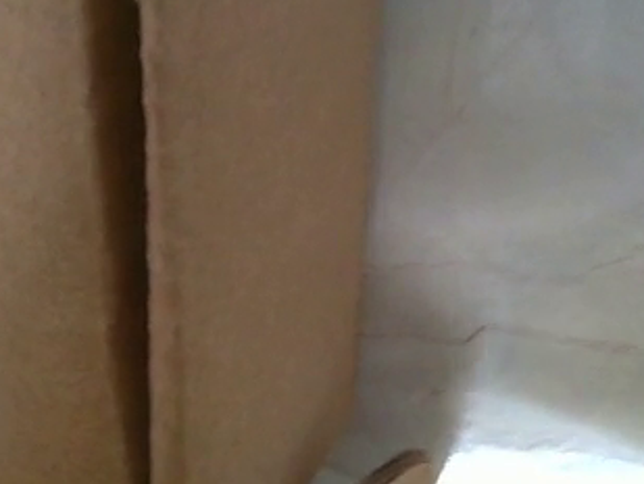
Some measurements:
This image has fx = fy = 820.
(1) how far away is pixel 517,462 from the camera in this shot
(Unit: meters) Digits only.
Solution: 0.117
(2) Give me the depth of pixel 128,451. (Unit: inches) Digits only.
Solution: 3.1
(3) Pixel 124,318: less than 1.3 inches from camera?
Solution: No.
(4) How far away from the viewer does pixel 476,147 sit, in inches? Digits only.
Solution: 4.2
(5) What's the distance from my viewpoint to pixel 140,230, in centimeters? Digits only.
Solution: 7.1
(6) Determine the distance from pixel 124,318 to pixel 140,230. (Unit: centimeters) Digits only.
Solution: 0.9
